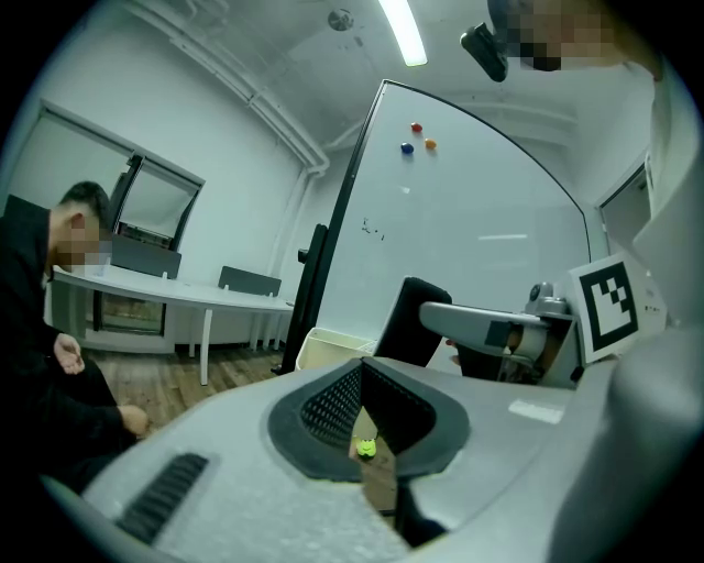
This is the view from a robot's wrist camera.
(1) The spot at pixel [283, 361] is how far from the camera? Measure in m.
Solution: 0.242 metres.
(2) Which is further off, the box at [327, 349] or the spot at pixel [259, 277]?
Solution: The spot at pixel [259, 277].
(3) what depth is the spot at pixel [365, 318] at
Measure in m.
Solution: 0.268 metres.
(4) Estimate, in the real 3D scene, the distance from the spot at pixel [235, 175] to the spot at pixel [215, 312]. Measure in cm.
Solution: 159.5 centimetres.
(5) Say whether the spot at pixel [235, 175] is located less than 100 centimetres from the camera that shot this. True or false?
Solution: False.
